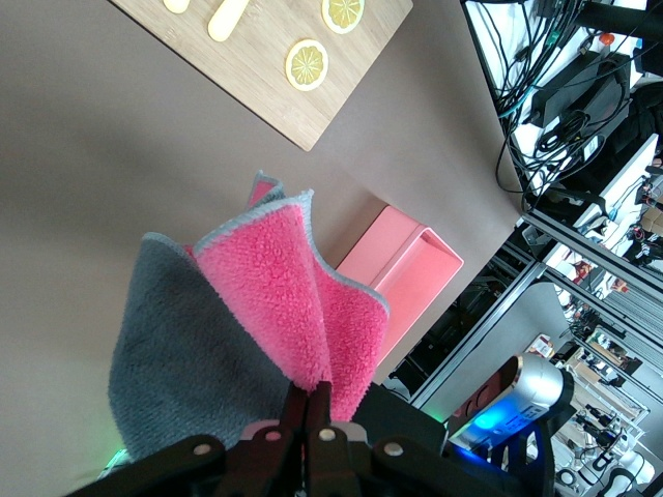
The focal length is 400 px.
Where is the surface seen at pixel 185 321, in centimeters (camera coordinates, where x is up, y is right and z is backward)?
(-3.1, -6.7, -18.0)

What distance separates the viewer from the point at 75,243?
44.4 centimetres

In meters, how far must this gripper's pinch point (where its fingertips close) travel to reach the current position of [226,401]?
0.04

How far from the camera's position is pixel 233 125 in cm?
48.0

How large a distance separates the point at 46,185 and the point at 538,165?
1.13m

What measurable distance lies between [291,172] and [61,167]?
285 millimetres

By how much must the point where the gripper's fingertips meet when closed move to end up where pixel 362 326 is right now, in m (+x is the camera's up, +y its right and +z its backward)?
(0.030, 0.022, -0.009)

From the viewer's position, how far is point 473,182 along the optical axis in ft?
3.10

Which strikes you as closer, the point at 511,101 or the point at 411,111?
the point at 411,111

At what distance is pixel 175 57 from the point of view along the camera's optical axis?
400mm

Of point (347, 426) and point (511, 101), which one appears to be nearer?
point (347, 426)

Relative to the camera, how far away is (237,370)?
0.18m

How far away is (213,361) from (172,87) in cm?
34.3

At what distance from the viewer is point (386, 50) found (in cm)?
56.8

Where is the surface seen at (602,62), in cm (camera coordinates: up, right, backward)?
(43.9, 61.6, -91.6)

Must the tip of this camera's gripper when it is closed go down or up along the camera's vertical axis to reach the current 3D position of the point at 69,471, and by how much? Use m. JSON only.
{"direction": "down", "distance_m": 0.289}

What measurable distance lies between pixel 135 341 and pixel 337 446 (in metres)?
0.11

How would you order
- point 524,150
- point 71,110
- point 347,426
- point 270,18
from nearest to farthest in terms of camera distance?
point 347,426, point 71,110, point 270,18, point 524,150

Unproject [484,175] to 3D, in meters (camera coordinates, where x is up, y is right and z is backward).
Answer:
(0.186, 0.358, -0.959)

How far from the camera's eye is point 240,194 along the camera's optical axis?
1.792 ft

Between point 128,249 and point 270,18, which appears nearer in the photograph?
point 270,18

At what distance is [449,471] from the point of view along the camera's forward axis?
3.94 inches

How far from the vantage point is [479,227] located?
1.11 m

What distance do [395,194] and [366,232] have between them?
0.09 m

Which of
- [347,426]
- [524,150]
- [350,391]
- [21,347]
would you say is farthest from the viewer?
[524,150]

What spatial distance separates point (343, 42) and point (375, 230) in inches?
14.55

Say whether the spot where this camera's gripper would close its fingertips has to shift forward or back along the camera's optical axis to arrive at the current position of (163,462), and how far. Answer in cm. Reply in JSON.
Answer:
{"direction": "back", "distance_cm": 6.1}
